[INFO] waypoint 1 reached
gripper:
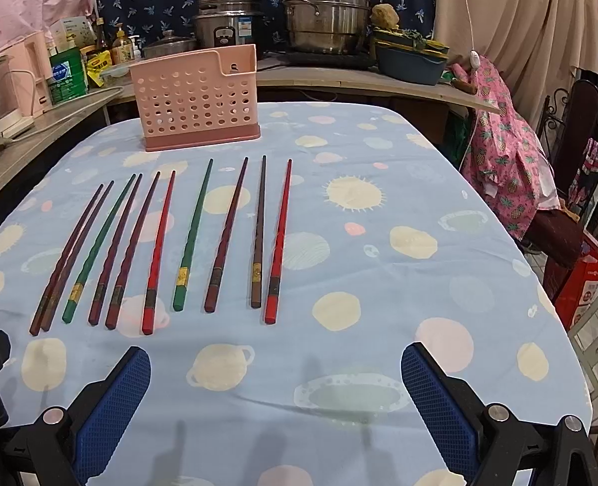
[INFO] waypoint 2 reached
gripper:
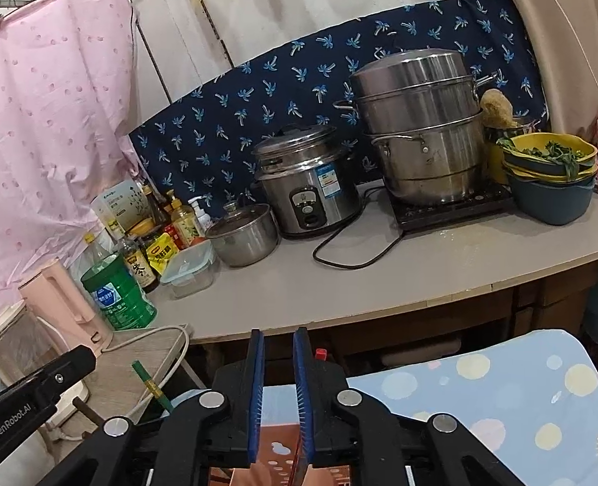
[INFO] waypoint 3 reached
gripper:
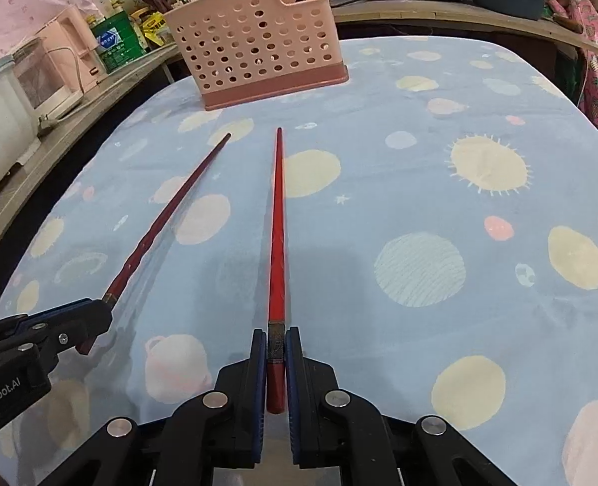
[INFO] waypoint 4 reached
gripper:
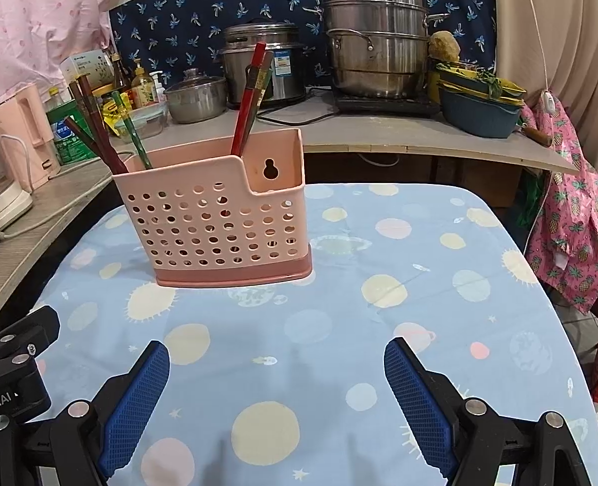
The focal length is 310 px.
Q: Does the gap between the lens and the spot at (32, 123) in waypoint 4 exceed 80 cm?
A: no
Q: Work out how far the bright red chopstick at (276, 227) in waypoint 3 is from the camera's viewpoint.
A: 17.3 cm
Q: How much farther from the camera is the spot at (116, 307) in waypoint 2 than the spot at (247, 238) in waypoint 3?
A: 43.0 cm
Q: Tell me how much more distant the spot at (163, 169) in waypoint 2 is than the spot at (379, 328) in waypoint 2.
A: 47.8 cm
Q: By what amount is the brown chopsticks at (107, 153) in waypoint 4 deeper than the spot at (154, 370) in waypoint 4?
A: 15.2 cm
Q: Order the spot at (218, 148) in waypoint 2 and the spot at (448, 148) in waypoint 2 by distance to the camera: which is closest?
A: the spot at (448, 148) in waypoint 2
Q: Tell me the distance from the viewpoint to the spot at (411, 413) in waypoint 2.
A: 32.0 cm
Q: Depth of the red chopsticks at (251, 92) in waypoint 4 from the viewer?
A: 21.7 cm
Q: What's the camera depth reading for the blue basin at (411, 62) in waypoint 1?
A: 73.2 cm
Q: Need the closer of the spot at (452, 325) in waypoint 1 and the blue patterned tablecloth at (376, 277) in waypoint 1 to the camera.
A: the spot at (452, 325) in waypoint 1
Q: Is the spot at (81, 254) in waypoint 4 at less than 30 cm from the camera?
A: no
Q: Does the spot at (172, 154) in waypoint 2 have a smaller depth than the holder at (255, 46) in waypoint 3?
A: no
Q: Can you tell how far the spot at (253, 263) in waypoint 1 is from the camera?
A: 24.6 cm
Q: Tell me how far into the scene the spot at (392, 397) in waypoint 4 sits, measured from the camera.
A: 21.4 cm
